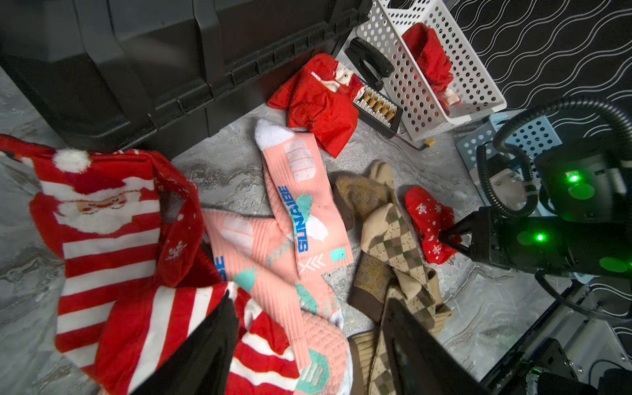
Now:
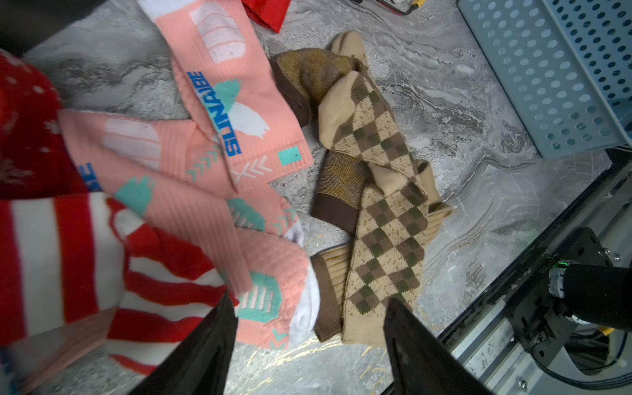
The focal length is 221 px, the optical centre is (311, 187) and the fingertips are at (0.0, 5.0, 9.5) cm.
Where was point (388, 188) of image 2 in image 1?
[409, 293]
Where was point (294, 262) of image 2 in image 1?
[339, 345]
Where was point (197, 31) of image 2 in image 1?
[286, 157]
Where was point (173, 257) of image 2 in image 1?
[275, 337]
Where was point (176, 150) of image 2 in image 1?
[262, 242]
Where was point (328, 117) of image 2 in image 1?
[370, 233]
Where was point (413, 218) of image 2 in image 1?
[424, 317]
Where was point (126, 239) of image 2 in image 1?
[250, 321]
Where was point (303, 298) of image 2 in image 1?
[345, 377]
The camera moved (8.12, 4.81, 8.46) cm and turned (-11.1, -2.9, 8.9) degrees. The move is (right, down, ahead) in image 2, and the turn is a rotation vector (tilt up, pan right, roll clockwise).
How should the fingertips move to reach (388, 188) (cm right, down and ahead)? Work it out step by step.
Same point in image 1: (409, 293)
Lens distortion: small, but non-square pixels can throw off triangulation
Estimated depth ≈ 20.1 cm
Right of the camera = (x - centre x) · depth / focal length = (388 - 311) · 20.1 / 221 = 7.0 cm
Down from the camera = (y - centre y) · depth / focal length = (188 - 187) · 20.1 / 221 = 0.1 cm
Offset = (right, down, depth) - fingertips = (7.0, 0.1, 20.1) - (0.0, 5.0, 9.5) = (7.0, -4.9, 10.6) cm
Between the fingers? no
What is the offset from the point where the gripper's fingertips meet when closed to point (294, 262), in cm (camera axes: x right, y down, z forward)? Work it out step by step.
Same point in image 1: (339, 345)
Lens distortion: small
With the camera's turn undone = (339, 345) rotated by (11.1, 2.9, -8.9) degrees = (366, 283)
Shift in x = 366 - 294 = 72 px
Pixels from centre = 366 - 311 = 55 px
Depth = (focal length · move right - pixels from centre · move ahead) / shift = (221 · 8.12 - 55 · 8.46) / 72 = (1794.52 - 465.3) / 72 = 1329.22 / 72 = 18.5 cm
Right of the camera ≈ -1.4 cm
Down from the camera ≈ 5.9 cm
Offset = (right, down, depth) - fingertips = (-1.4, 5.9, 18.5) - (0.0, 5.0, 9.5) = (-1.4, 0.9, 9.0) cm
Between the fingers? no
